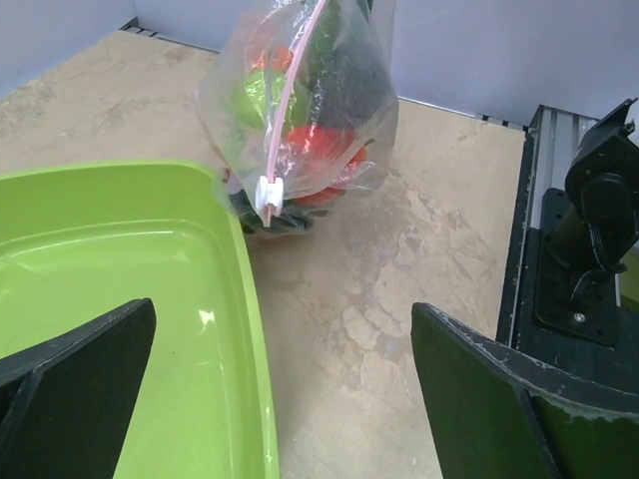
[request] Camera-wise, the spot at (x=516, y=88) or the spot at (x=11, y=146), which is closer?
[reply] spot at (x=11, y=146)
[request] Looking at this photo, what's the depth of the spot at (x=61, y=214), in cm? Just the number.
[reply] 40.7
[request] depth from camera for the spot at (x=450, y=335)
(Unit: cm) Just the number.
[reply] 11.2
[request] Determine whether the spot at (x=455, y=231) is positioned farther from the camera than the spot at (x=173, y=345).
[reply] Yes.
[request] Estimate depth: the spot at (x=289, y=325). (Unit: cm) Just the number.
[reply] 38.4
